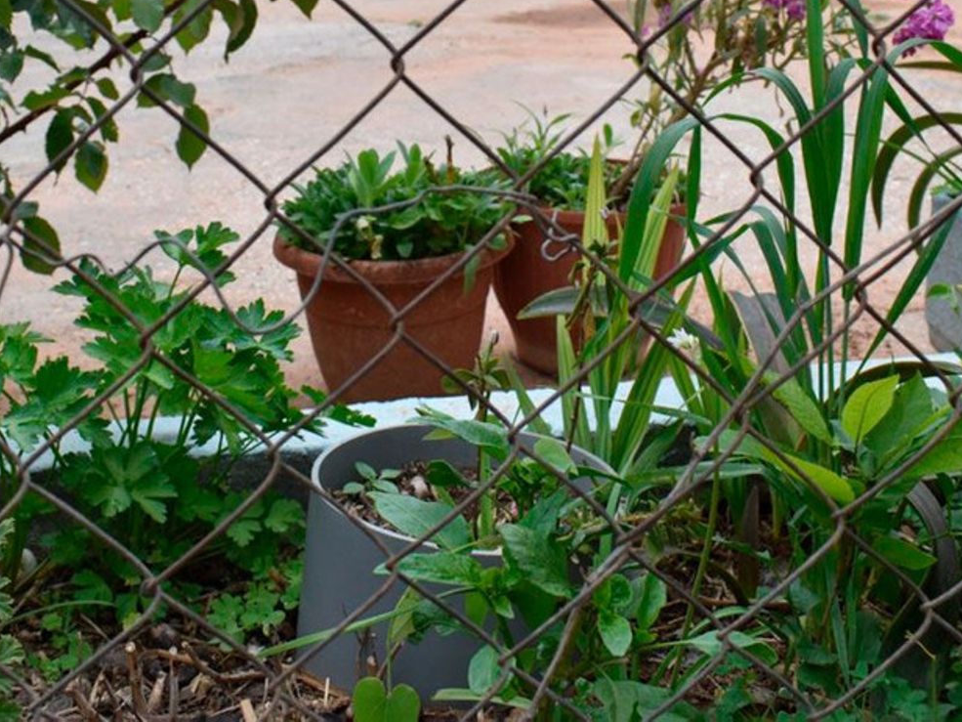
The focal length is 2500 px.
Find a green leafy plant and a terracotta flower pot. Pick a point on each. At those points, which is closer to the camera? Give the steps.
Green leafy plant: at (185, 438), depth ≈ 223.0 cm
Terracotta flower pot: at (374, 312), depth ≈ 274.2 cm
Compare the depths: 223.0 < 274.2
Answer: green leafy plant
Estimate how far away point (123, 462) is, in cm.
217.6
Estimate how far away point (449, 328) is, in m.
2.768
